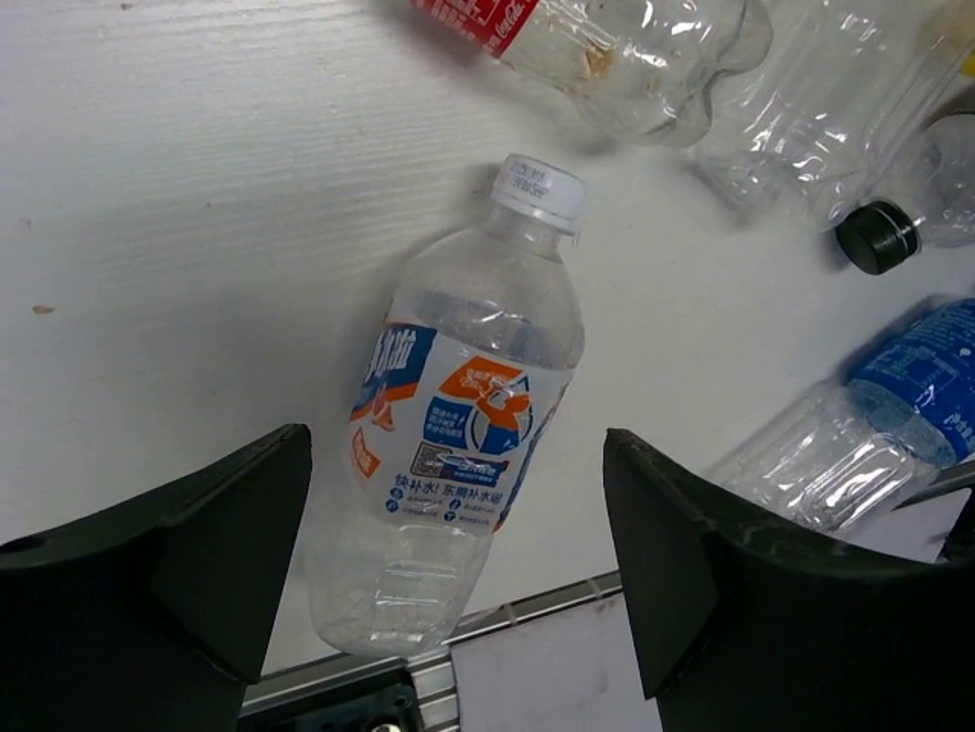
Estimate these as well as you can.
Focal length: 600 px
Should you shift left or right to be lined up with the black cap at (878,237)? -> Relative to the end effector, the black cap at (878,237) falls on the right.
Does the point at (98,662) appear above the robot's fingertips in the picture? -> No.
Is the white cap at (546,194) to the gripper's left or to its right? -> To line up with the white cap at (546,194), the gripper must shift right.
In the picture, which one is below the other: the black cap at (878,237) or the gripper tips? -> The gripper tips appear below the black cap at (878,237) in the picture.
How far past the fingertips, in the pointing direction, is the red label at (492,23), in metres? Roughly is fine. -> The remaining forward travel before the fingers are even with the red label at (492,23) is 0.10 metres.
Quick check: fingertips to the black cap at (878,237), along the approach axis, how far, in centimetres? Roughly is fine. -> The axial distance from the jaws to the black cap at (878,237) is 14 centimetres.
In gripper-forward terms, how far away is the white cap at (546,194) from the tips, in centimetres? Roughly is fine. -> Along the tool axis, the white cap at (546,194) sits beyond the tool tip by 8 centimetres.
